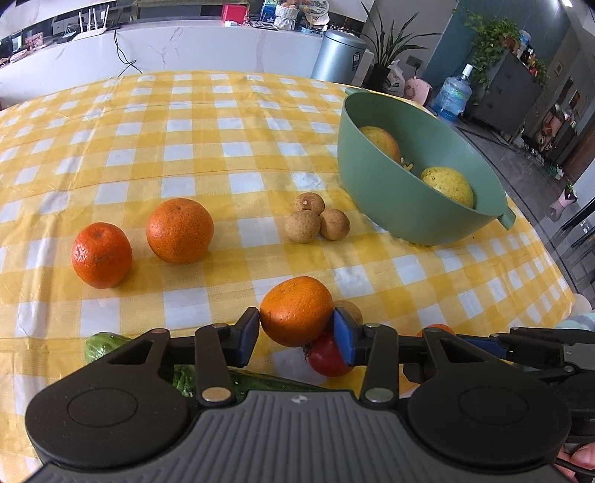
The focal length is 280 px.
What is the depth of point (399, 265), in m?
0.239
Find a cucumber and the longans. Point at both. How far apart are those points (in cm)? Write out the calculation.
Cucumber: pixel (108, 344), depth ≈ 11.3 cm
Longans: pixel (302, 227), depth ≈ 21.1 cm
Difference across the image ≈ 12.1 cm
Depth difference = 21.1 - 11.3 = 9.8 cm
Straight-line distance = sqrt(difference across the image^2 + depth difference^2) = sqrt(12.1^2 + 9.8^2) = 15.6 cm
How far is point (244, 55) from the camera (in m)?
1.307
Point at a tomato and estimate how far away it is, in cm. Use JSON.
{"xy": [327, 359], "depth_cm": 14.5}
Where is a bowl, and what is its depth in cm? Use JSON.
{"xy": [391, 193], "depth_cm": 20.6}
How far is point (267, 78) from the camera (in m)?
0.428
